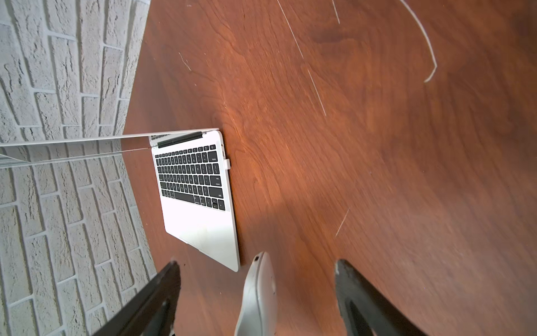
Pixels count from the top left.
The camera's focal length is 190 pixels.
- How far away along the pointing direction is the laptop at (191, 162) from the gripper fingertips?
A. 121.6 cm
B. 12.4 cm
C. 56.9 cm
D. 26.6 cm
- D
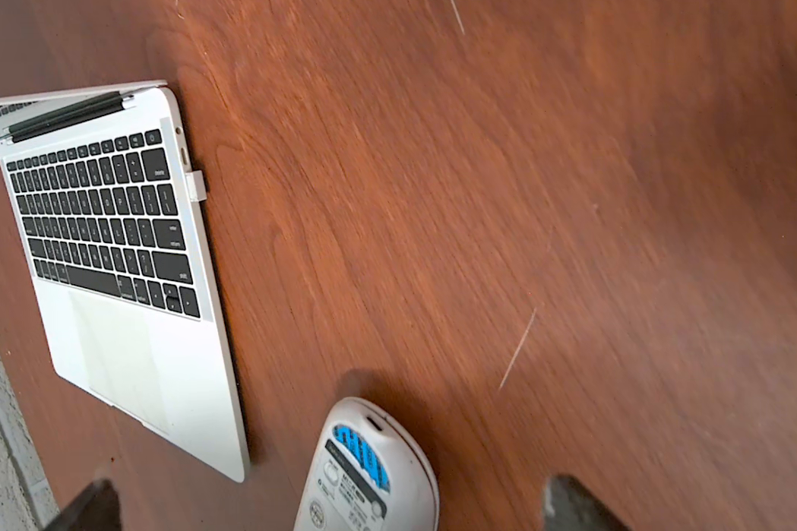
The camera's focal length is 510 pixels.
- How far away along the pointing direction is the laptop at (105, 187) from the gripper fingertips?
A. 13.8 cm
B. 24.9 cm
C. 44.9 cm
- B
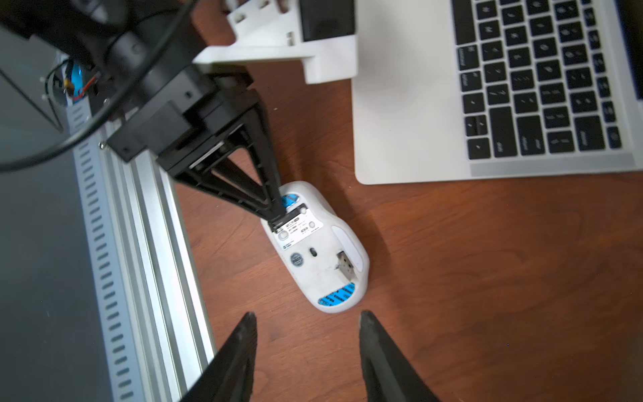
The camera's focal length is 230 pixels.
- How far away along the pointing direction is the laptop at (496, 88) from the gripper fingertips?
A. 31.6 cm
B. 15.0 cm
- B
